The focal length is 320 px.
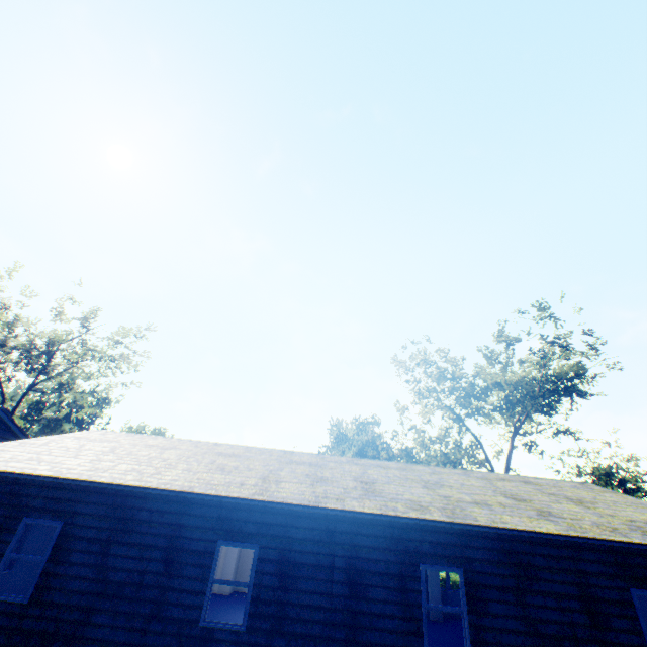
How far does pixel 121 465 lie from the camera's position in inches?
354

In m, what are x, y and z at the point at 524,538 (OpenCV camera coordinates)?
(5.12, 5.48, 8.25)

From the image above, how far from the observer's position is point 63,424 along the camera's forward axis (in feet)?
252

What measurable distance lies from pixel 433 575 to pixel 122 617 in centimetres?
1423

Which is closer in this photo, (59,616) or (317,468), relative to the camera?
(59,616)

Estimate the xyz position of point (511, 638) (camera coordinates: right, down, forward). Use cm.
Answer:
(420, 705, 725)

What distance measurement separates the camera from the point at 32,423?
77875mm

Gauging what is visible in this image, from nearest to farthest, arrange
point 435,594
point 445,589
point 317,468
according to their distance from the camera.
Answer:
point 317,468, point 435,594, point 445,589

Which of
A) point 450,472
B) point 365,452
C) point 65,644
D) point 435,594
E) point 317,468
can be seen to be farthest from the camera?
point 365,452

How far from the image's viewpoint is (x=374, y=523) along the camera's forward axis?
8344 millimetres

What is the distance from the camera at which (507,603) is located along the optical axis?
7.57m

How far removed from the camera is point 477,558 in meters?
8.01

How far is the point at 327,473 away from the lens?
34.5 ft

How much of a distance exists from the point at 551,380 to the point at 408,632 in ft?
90.9

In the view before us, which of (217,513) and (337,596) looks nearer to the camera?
(337,596)

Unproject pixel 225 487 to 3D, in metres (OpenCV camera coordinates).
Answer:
(-2.40, 4.05, 7.97)

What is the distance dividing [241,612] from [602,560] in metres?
12.3

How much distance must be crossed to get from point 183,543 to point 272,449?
6020mm

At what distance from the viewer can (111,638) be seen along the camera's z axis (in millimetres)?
7082

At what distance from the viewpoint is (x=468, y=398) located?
91.9 ft

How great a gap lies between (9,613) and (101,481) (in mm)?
3408

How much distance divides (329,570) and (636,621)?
7140 millimetres
